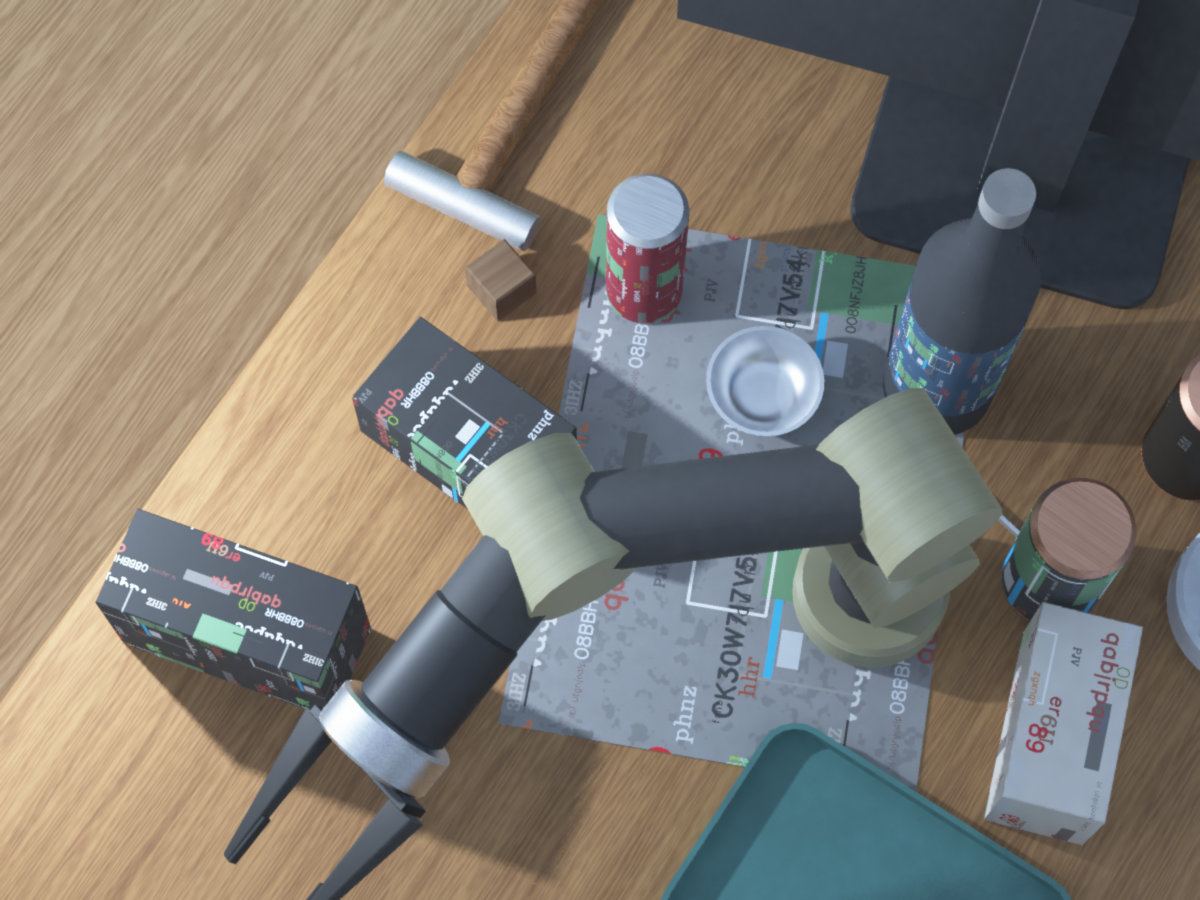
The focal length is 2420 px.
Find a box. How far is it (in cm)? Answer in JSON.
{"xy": [1064, 724], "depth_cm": 150.3}
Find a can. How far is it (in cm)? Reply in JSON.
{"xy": [646, 247], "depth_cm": 155.0}
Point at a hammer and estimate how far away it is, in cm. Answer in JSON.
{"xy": [497, 141], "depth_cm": 169.3}
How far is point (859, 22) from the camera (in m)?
1.589
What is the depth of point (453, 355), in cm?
159.2
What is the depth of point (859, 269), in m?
1.687
